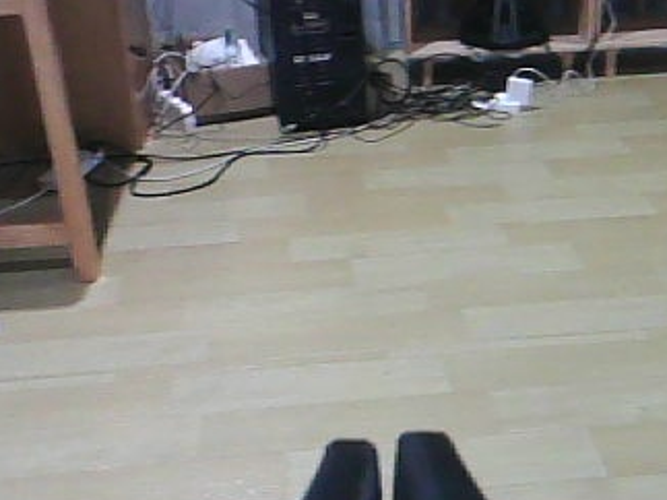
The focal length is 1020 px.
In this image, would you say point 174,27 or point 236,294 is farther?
point 174,27

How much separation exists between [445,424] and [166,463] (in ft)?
1.451

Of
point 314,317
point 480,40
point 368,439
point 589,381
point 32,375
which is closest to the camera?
point 368,439

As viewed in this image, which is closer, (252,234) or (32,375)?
(32,375)

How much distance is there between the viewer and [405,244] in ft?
7.296

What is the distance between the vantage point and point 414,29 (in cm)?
336.0

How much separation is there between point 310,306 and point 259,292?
0.121 m

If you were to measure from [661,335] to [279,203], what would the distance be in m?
0.988

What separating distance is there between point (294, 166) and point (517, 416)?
1203mm

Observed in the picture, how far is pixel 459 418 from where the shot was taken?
1649 millimetres

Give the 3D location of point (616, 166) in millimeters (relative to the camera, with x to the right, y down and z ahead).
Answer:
(721, -213, 2571)

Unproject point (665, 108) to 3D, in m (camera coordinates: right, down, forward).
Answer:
(0.965, -0.411, 2.924)

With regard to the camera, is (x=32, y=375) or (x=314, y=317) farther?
(x=314, y=317)

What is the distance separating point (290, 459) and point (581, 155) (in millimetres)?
1397

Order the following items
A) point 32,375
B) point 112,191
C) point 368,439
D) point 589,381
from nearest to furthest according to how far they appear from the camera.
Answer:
point 368,439 < point 589,381 < point 32,375 < point 112,191

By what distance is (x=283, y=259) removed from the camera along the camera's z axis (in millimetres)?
2190

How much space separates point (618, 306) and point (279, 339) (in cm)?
65.3

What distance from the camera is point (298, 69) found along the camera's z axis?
2801 mm

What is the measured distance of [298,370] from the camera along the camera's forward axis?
1802mm

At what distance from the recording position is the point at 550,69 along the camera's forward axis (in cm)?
323.5

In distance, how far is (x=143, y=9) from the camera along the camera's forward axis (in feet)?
9.689

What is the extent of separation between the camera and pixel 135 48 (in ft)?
9.154

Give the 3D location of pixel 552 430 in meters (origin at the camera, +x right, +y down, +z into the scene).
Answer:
(0.348, 0.288, 1.607)
